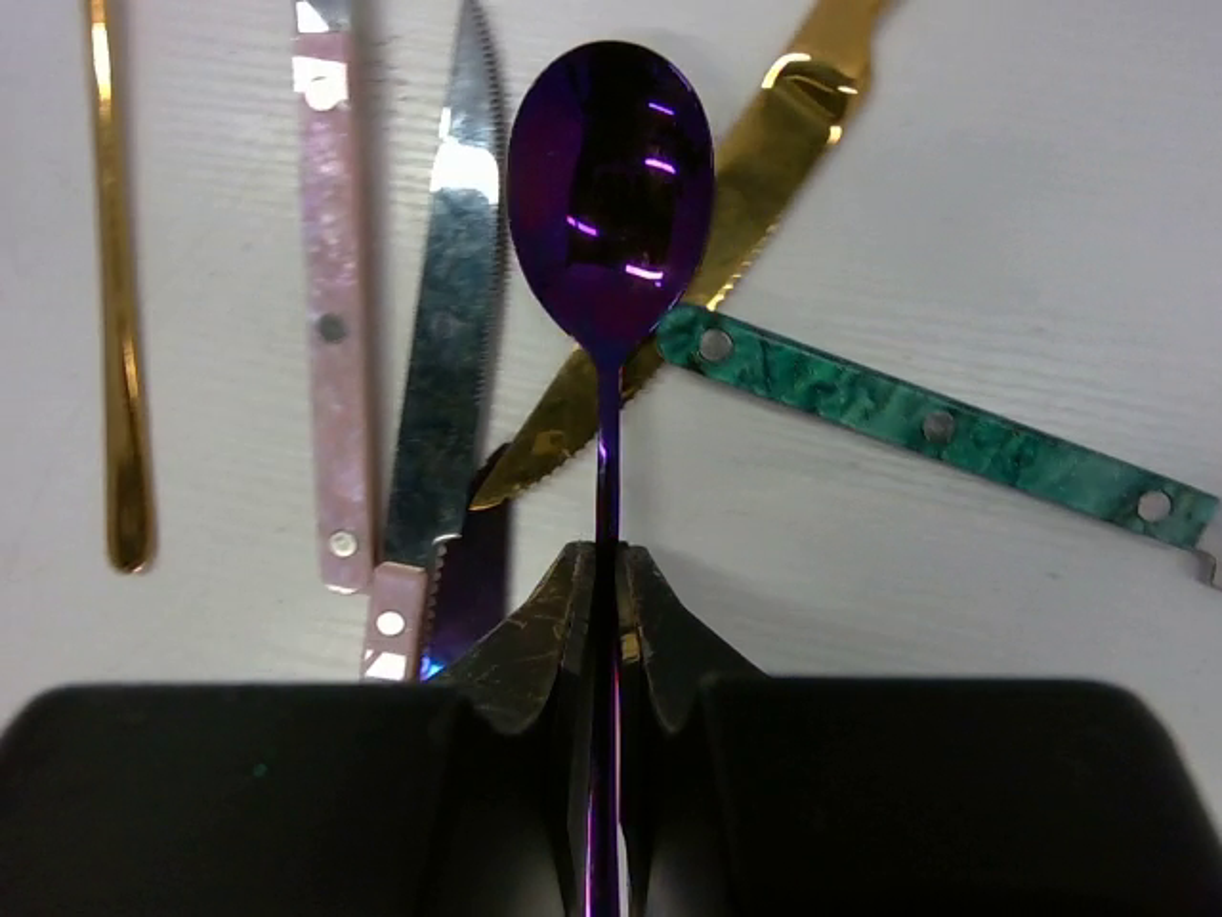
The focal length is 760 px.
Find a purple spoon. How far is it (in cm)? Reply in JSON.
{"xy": [611, 184], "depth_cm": 13.6}
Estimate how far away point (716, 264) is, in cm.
15.3
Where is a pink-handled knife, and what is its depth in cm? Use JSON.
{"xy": [451, 304], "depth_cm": 15.8}
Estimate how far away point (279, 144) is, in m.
0.159
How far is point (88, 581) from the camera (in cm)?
17.5
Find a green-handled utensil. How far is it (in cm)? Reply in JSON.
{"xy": [934, 426], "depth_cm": 15.3}
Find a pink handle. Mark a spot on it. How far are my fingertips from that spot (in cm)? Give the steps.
Where the fingertips would meet: at (604, 561), depth ≈ 14.9 cm
Pink handle: at (329, 270), depth ≈ 15.7 cm
Forward = object depth − fingertip depth = 15.7 − 14.9 = 0.8 cm
Right of the fingertips ≈ -5.8 cm
Down from the fingertips ≈ -6.0 cm
Distance = √(forward² + right² + down²) = √(0.8² + (-5.8)² + (-6.0)²) = 8.4 cm
